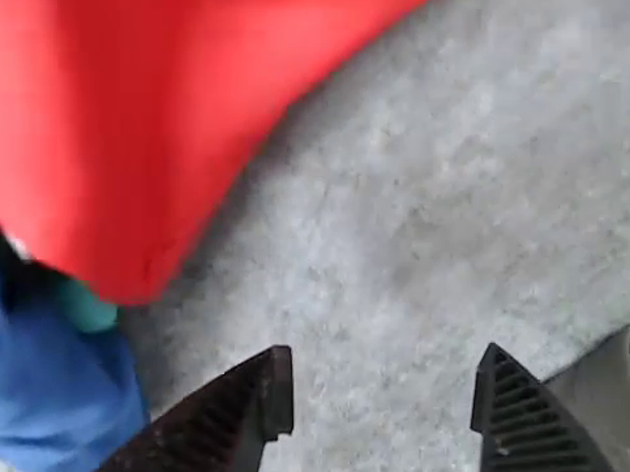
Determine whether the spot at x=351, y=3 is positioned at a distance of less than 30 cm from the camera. Yes.
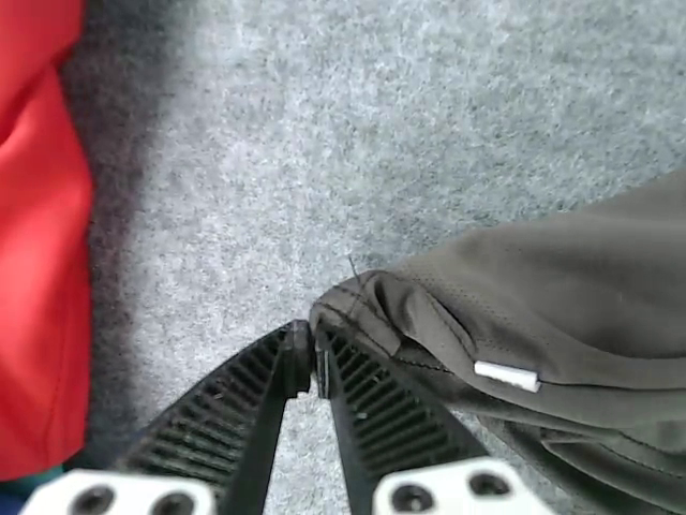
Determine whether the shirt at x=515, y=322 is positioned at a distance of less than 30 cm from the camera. Yes.
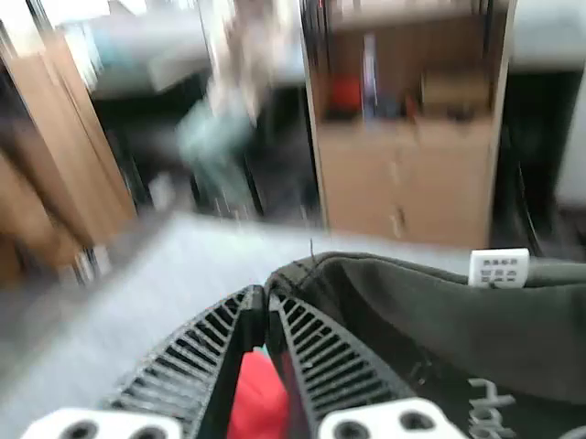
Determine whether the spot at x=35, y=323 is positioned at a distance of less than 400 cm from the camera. Yes.
